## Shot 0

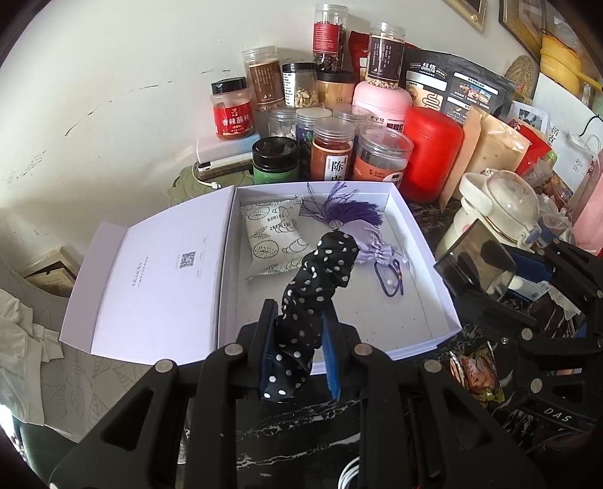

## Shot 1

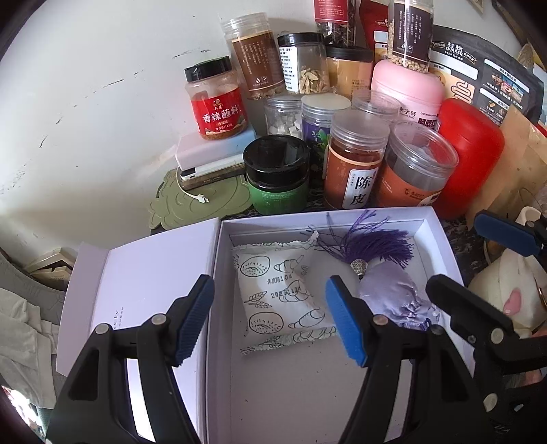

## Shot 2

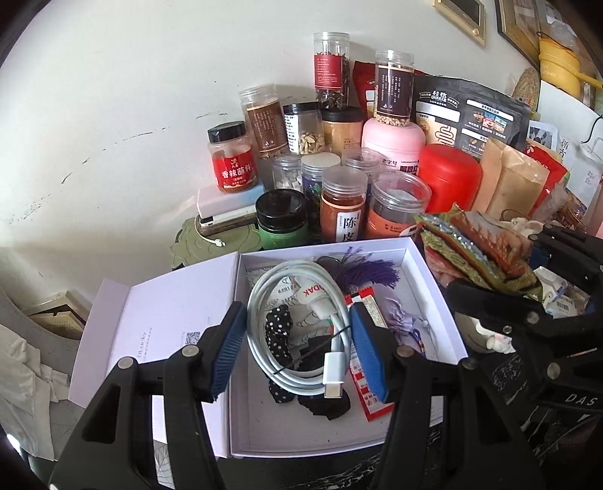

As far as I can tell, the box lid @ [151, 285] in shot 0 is 22.4 cm from the camera.
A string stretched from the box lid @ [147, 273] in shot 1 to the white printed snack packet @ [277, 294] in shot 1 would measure 13.8 cm.
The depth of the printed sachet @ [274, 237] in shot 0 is 26.3 cm.
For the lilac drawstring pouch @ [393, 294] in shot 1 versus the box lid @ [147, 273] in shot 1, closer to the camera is the lilac drawstring pouch.
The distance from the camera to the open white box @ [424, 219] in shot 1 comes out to 18.9 cm.
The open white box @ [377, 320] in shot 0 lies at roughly 23.9 cm from the camera.
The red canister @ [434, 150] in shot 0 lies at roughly 29.1 cm from the camera.
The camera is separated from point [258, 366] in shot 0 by 7.2 cm.
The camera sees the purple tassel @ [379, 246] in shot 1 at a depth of 20.8 cm.
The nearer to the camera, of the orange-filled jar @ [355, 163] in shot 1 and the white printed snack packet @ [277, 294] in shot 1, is the white printed snack packet.
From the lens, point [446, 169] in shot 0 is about 31.6 cm away.
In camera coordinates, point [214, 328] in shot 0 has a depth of 17.5 cm.
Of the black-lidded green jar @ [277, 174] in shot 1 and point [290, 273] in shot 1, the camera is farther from the black-lidded green jar @ [277, 174] in shot 1.
